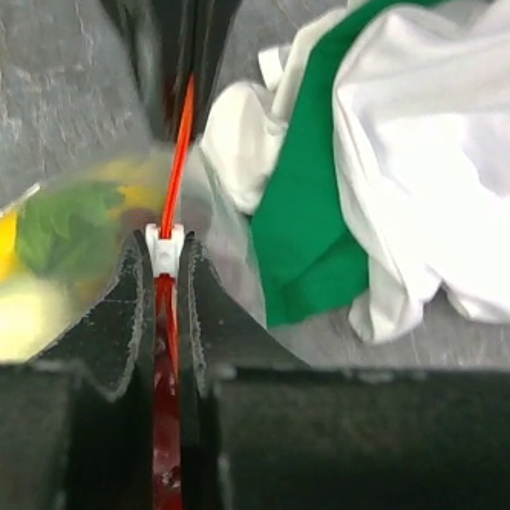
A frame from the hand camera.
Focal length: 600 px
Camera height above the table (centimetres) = 38.0
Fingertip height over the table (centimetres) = 23.4
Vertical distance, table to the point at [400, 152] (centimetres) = 8.9
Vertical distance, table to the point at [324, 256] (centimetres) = 2.7
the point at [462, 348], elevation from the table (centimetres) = 0.0
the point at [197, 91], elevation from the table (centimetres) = 24.4
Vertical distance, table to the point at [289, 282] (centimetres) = 1.7
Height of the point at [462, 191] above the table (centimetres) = 6.5
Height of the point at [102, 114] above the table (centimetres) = 0.0
